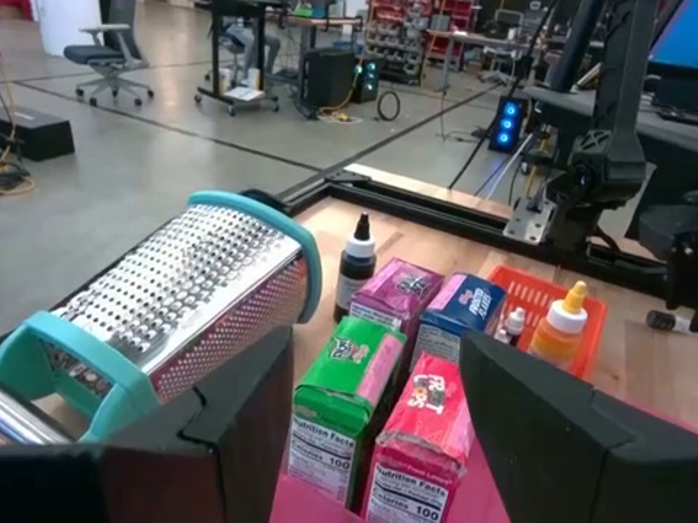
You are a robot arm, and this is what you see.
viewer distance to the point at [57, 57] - 5.03 m
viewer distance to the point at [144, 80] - 4.87 m
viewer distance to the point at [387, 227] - 0.69 m
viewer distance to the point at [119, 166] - 2.99 m
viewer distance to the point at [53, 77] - 4.62 m
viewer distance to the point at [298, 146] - 3.76 m
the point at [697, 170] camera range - 0.79 m
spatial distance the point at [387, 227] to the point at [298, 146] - 3.22 m
